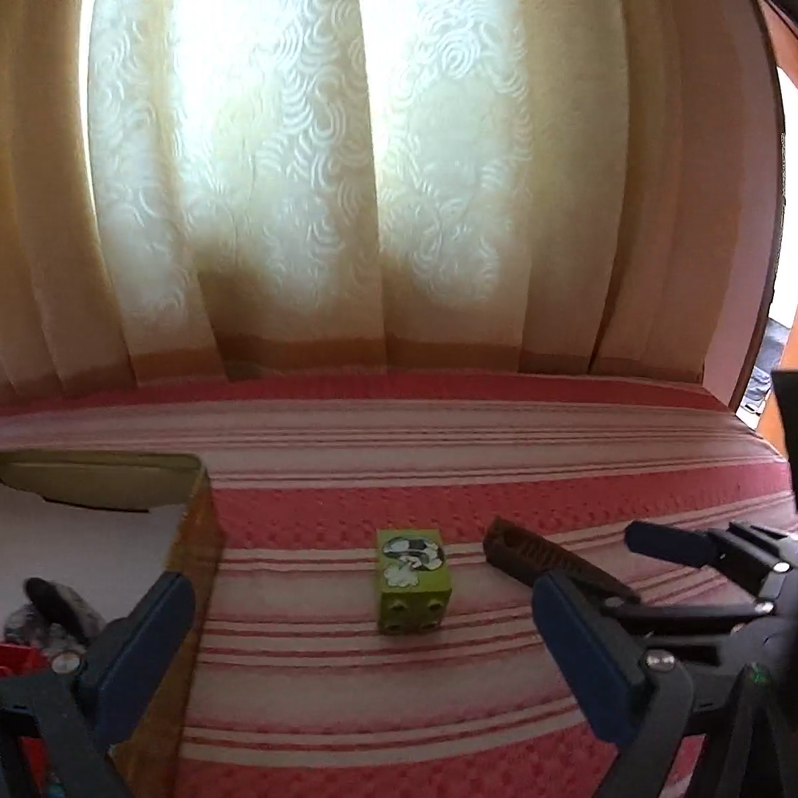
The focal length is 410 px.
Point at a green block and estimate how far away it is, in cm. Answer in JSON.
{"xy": [412, 569], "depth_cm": 17.6}
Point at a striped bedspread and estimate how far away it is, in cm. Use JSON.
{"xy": [338, 744], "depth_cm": 13.5}
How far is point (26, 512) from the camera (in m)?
0.206
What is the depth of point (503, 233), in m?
0.318
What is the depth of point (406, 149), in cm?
27.9
